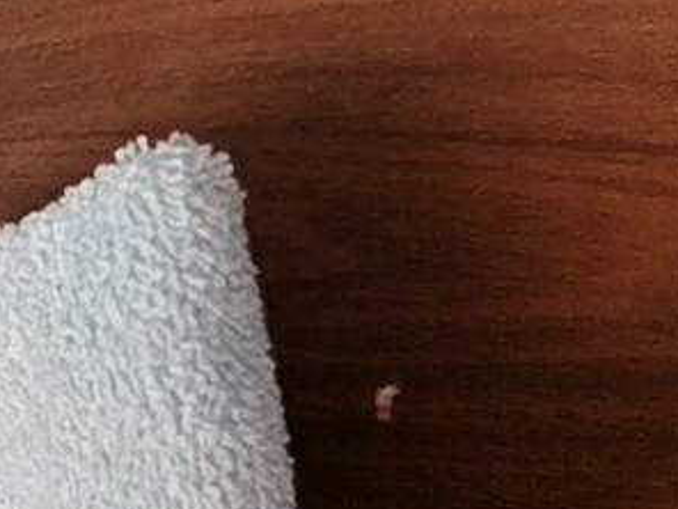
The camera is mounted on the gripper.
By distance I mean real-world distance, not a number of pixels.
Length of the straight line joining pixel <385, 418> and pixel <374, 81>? 6.2 cm
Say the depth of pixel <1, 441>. 12.9 cm
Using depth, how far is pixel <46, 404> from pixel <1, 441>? 1.8 cm
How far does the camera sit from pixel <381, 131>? 14.3 cm
